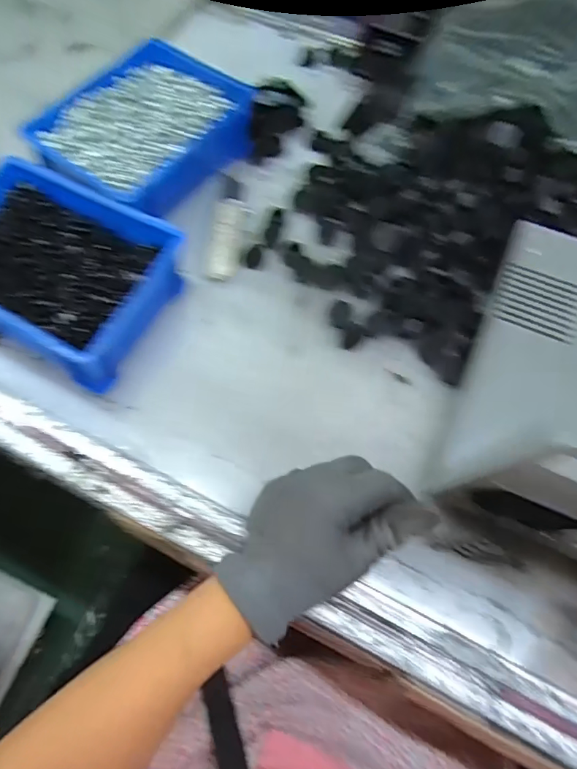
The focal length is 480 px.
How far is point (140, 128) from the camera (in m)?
0.458
